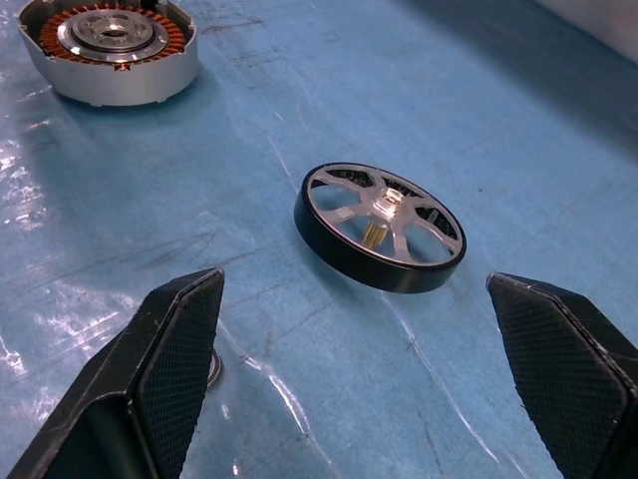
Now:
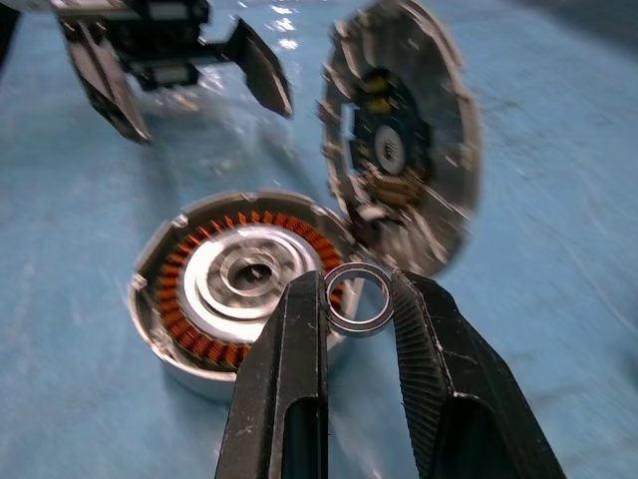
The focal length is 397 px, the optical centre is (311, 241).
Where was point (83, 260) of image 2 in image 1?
out of view
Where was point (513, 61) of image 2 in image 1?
out of view
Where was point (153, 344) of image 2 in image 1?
out of view
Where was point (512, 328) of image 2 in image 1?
[202, 214]
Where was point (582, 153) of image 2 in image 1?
[308, 65]
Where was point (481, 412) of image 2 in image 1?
on the gripper
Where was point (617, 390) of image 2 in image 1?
[281, 251]
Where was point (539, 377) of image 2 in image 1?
[217, 250]
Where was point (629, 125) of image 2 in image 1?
[355, 42]
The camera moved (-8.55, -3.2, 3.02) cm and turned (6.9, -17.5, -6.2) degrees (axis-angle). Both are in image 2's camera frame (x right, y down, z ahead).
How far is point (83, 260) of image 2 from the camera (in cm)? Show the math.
Match in image 1: out of view, so can't triangulate
Estimated depth ≈ 21.0 cm
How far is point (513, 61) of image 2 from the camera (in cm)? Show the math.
Match in image 1: out of view, so can't triangulate
Estimated depth ≈ 36.9 cm
